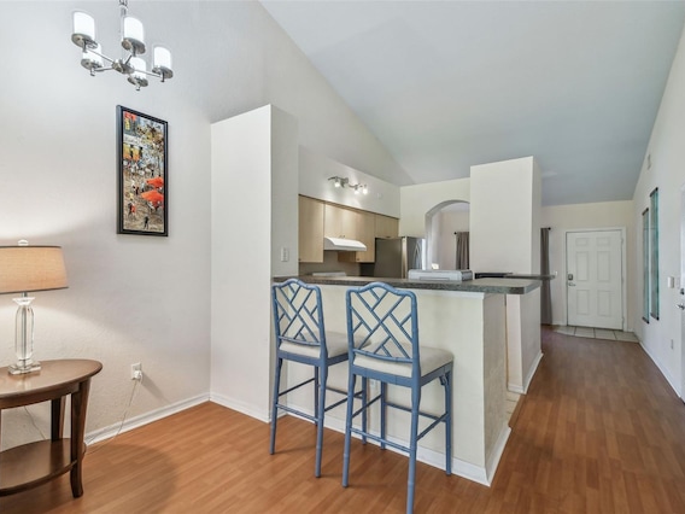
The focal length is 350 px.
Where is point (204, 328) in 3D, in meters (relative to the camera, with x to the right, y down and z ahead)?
(-1.28, 0.67, 3.27)

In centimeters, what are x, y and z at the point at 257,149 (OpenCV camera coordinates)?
(-72, -92, 298)

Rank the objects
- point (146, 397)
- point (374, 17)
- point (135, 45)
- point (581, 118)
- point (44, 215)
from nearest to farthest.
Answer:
point (135, 45) < point (44, 215) < point (146, 397) < point (374, 17) < point (581, 118)

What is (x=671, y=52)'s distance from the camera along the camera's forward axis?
11.6 feet

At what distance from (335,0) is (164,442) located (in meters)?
4.34

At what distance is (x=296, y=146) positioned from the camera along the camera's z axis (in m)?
3.21

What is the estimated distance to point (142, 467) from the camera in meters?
2.25

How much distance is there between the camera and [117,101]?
8.70 feet

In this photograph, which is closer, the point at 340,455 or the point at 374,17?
the point at 340,455

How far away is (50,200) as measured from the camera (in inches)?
92.5

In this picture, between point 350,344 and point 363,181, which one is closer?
point 350,344

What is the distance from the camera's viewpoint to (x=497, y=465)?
2.23 m

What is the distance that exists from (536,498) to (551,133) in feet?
15.3

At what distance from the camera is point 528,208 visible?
390 centimetres

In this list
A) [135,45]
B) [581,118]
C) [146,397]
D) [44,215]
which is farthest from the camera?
[581,118]

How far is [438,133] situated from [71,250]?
479 centimetres

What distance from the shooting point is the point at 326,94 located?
4.79 m

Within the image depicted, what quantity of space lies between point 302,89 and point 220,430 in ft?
12.7

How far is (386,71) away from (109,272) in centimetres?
385

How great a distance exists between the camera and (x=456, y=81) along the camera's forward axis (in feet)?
14.3

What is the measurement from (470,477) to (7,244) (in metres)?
3.15

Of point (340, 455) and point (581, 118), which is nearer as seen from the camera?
point (340, 455)

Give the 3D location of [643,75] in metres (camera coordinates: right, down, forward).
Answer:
(3.31, -2.00, 3.83)
